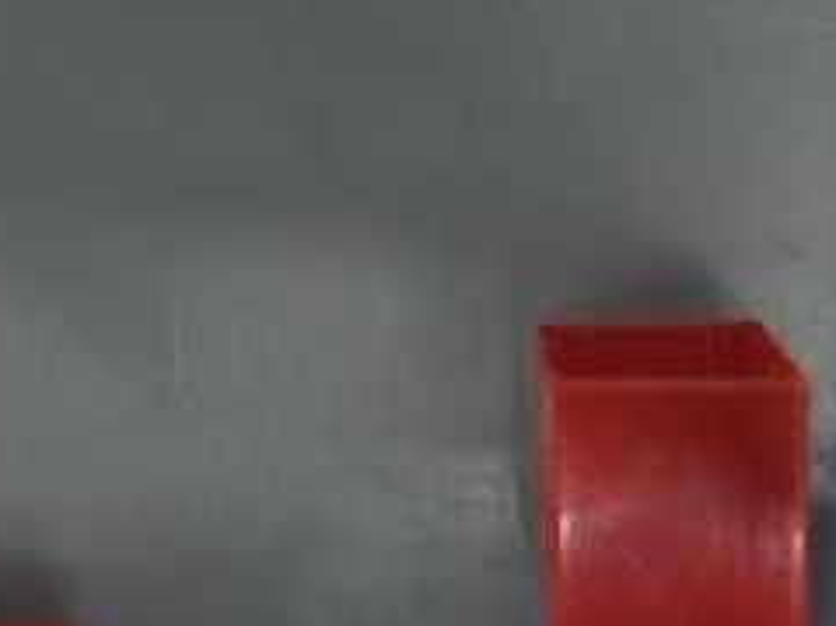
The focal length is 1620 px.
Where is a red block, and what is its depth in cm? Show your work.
Position in the image: (673, 592)
Edge pixels: (543, 568), (809, 568)
Span in the image = 809 - 543 = 266 px
True span ≈ 3.1 cm
Depth = focal length · true span / span in the image = 1620 · 3.1 / 266 = 18.9 cm
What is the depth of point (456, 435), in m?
0.22
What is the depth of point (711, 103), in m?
0.22
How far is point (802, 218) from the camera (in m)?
0.22
